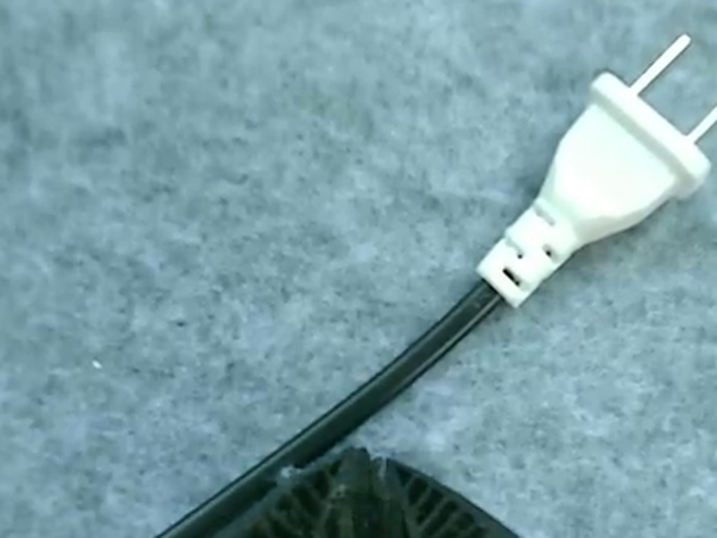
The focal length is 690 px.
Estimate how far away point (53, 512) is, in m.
0.123
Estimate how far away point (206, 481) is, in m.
0.125
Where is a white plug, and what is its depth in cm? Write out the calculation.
Location: (623, 163)
Edges: (559, 145), (658, 206)
Apparent size = sqrt((658 - 559)**2 + (206 - 145)**2) = 116 px
Physical size ~ 2.0 cm
Distance = focal length * physical size / apparent size = 690 * 2.0 / 116 = 11.9 cm
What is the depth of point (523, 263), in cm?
12.1
